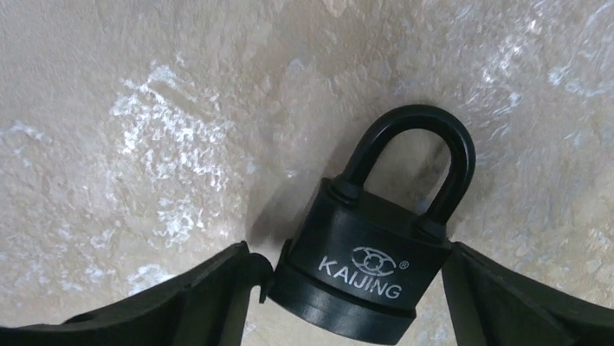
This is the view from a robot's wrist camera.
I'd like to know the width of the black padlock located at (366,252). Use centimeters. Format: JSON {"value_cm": 5.1}
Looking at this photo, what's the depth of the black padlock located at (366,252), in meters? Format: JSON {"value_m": 0.127}
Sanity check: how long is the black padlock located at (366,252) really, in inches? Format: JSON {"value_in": 3.4}
